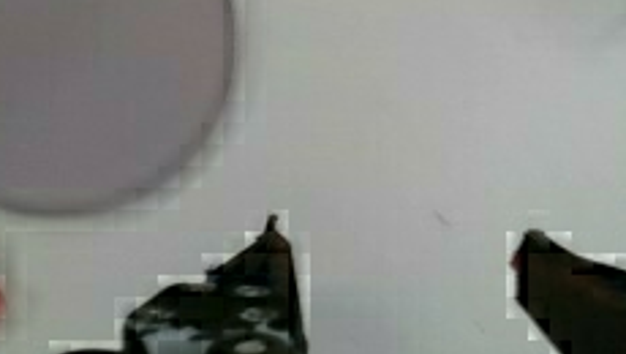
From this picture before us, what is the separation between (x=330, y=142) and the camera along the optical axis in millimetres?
596

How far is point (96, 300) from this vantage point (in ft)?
1.917

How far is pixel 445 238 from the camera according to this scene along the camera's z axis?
60.8 cm

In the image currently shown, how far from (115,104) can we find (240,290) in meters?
0.464

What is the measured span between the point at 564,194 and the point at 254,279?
0.513 metres

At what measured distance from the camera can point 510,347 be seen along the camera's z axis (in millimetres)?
617

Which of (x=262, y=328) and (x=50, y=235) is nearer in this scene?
(x=262, y=328)

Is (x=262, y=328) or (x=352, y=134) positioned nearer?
(x=262, y=328)

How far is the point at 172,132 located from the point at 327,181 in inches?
4.49

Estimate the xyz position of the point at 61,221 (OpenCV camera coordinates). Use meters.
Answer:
(-0.175, 0.032, 0.579)

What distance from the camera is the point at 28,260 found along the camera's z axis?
57.8 cm

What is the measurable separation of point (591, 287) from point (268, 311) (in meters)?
0.064

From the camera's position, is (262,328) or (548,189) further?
(548,189)

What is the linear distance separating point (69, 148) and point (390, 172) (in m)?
0.225

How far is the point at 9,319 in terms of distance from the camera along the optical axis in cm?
57.8

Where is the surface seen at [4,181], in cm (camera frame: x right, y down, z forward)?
(-21.2, 0.3, 56.7)

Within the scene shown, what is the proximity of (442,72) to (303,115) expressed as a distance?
0.103 m

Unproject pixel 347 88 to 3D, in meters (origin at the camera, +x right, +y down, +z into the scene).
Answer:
(0.024, -0.062, 0.595)

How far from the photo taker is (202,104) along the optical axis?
582 millimetres

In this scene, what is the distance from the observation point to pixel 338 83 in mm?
594

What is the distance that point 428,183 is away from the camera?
1.984 feet
